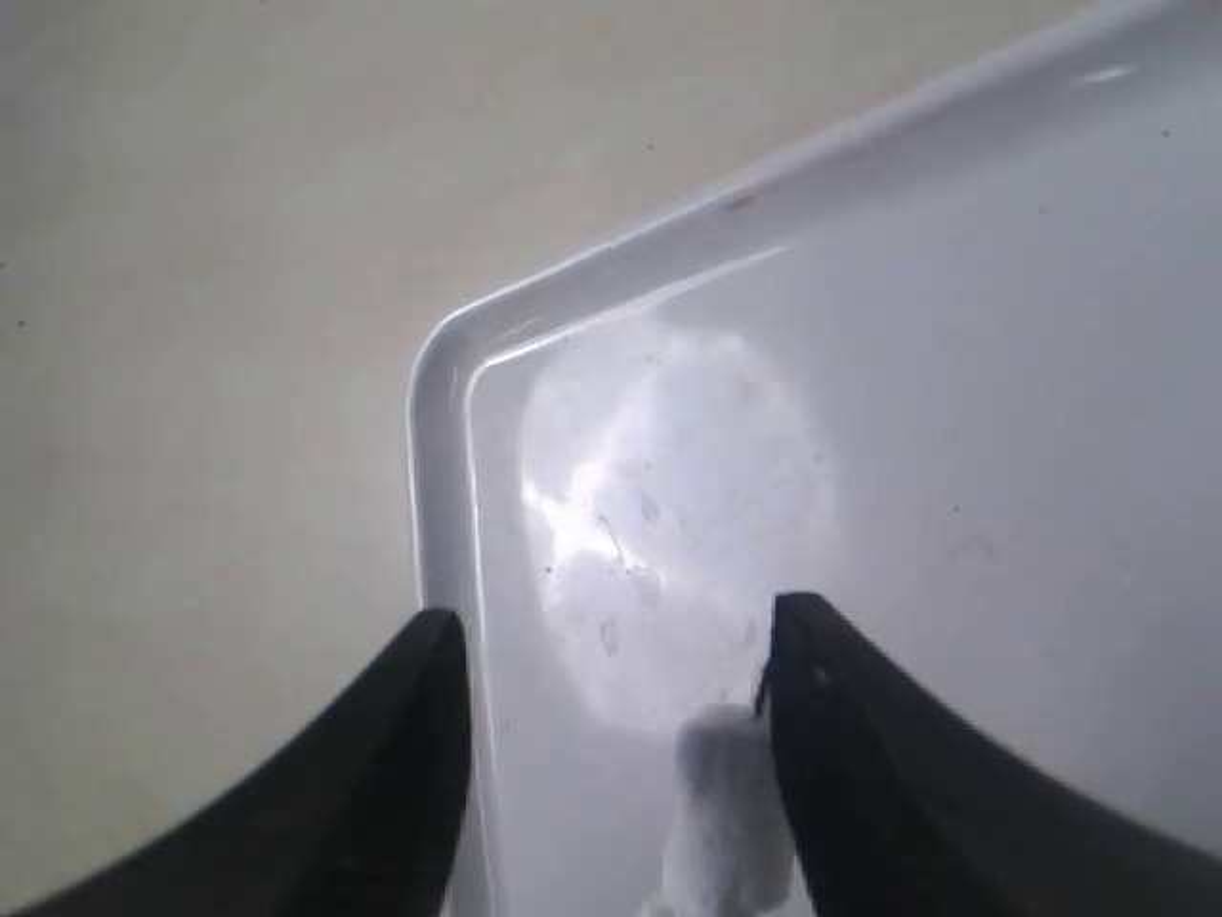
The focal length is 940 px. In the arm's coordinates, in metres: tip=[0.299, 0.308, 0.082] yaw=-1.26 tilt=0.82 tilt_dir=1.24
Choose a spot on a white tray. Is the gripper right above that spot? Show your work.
White tray: pixel (902, 377)
Going straight down, the gripper lands at: (915, 623)
Error right in the picture ≈ -0.003 m
Error up in the picture ≈ 0.052 m
Picture right, in the arm's axes = (cos(yaw), sin(yaw)) = (cos(-1.26), sin(-1.26)) = (0.306, -0.952)
Picture up, in the arm's axes = (-sin(yaw), cos(yaw)) = (0.952, 0.306)
Move = error right × picture right + error up × picture up = -0.003 × (0.306, -0.952) + 0.052 × (0.952, 0.306) = (0.049, 0.019) m
Goal = tip + move = (0.299, 0.308) + (0.049, 0.019) = (0.348, 0.327) m
Length of the move = √(0.049² + 0.019²) = 0.053 m
Lined up (within 0.02 m)? 0.053 ≥ 0.02, so no
